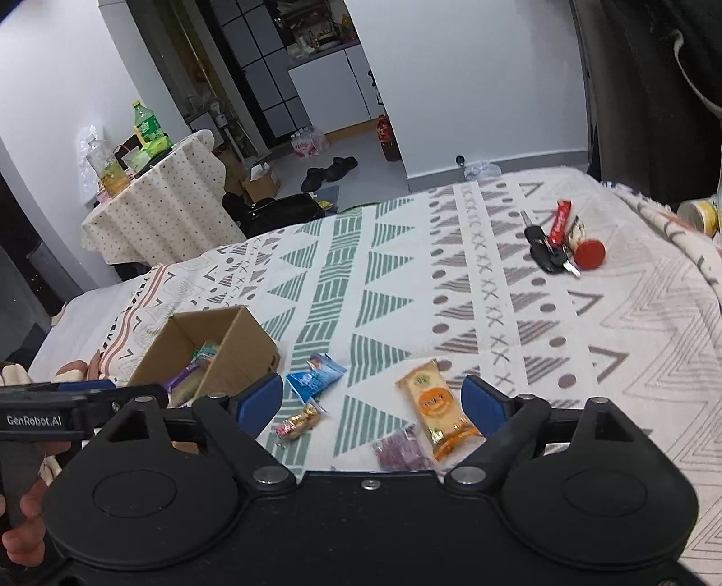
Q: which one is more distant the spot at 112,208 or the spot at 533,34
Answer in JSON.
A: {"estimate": "spot at 533,34"}
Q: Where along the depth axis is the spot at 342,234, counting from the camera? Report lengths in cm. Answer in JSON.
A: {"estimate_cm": 61.8}
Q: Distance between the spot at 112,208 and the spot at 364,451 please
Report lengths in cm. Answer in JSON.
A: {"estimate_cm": 101.0}
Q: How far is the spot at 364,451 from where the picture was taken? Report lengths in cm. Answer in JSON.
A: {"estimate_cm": 30.2}
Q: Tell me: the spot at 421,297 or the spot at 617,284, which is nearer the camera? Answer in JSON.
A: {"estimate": "spot at 617,284"}
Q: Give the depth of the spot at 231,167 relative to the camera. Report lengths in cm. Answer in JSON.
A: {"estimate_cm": 209.1}
